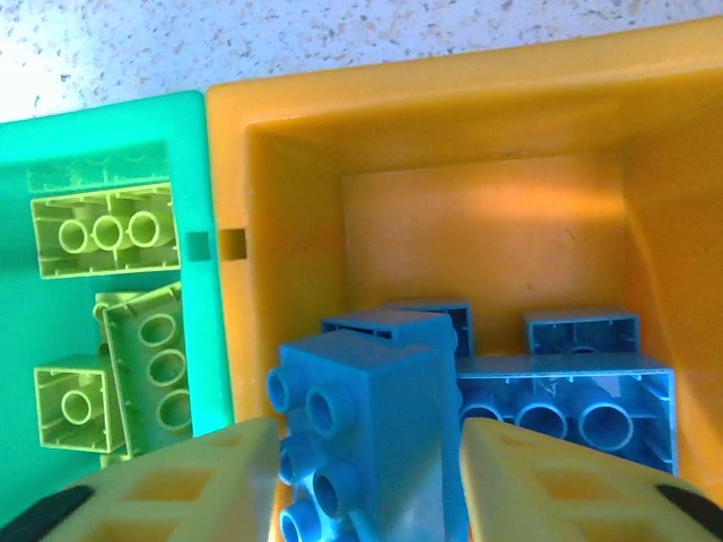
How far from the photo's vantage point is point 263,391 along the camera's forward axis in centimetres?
10.0

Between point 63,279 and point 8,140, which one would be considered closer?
point 8,140

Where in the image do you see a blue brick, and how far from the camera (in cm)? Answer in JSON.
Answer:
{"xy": [373, 395], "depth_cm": 7.7}

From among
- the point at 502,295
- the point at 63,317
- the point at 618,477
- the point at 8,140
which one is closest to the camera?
the point at 618,477

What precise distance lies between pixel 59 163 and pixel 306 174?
65 mm

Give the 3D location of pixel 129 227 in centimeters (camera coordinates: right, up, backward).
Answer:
(-8.8, 1.8, -16.5)

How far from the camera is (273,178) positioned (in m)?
0.10

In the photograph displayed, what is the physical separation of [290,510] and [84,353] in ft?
0.46

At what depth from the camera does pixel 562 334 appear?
13.6 cm

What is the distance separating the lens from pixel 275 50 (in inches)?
6.85

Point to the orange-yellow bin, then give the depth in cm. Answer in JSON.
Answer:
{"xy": [452, 79], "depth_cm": 8.4}

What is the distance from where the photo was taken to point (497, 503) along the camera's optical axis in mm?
73

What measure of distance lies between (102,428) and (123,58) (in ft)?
0.51

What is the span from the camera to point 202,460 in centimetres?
7.2

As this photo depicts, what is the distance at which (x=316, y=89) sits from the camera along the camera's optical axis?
0.295 ft

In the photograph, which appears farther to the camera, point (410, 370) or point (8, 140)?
point (8, 140)

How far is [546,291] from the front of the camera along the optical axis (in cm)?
15.6

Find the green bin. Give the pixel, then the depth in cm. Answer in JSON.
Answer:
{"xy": [205, 148], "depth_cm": 9.8}

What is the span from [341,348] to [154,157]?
75mm

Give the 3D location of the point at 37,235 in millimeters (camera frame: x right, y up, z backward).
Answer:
(-126, 16, -169)
